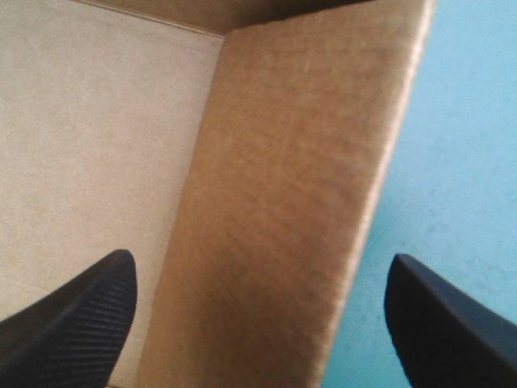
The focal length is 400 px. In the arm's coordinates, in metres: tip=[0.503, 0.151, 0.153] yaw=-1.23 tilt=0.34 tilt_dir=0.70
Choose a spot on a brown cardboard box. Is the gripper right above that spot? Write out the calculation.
Brown cardboard box: pixel (105, 88)
Where the gripper would land: (277, 236)
Error right in the picture ~ -0.083 m
Error up in the picture ~ 0.069 m
Picture right, in the arm's axes = (cos(yaw), sin(yaw)) = (cos(-1.23), sin(-1.23)) = (0.334, -0.942)
Picture up, in the arm's axes = (-sin(yaw), cos(yaw)) = (0.942, 0.334)
Move = error right * picture right + error up * picture up = -0.083 * (0.334, -0.942) + 0.069 * (0.942, 0.334) = (0.037, 0.101) m
Goal = tip + move = (0.503, 0.151) + (0.037, 0.101) = (0.540, 0.252) m
Distance to move = sqrt(0.037**2 + 0.101**2) = 0.108 m
Lined up (within 0.02 m)? 0.108 >= 0.02, so no
